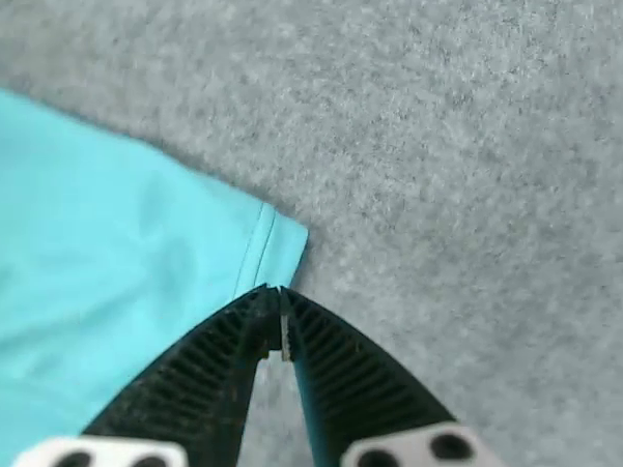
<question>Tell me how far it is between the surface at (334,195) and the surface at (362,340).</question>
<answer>roughly 12.8 centimetres</answer>
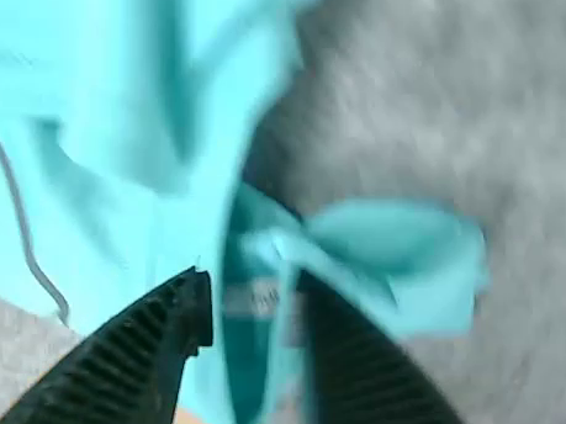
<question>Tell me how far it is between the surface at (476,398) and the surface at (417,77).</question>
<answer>roughly 14.7 centimetres</answer>
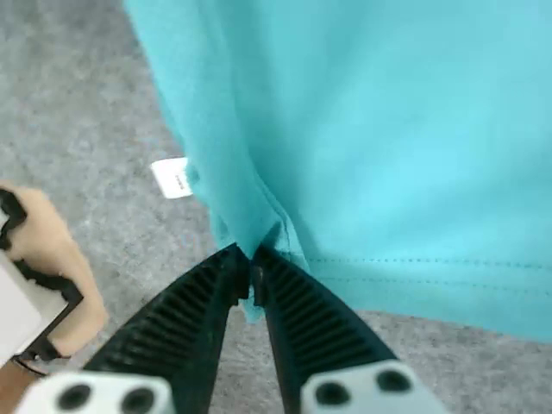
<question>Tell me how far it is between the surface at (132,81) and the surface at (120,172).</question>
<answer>roughly 3.9 centimetres</answer>
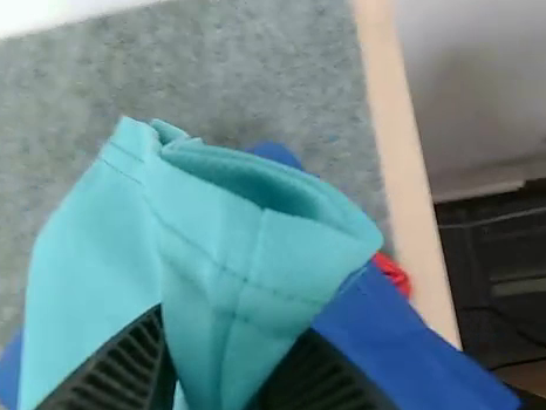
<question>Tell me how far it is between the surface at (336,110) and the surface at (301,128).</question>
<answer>roughly 1.9 centimetres</answer>
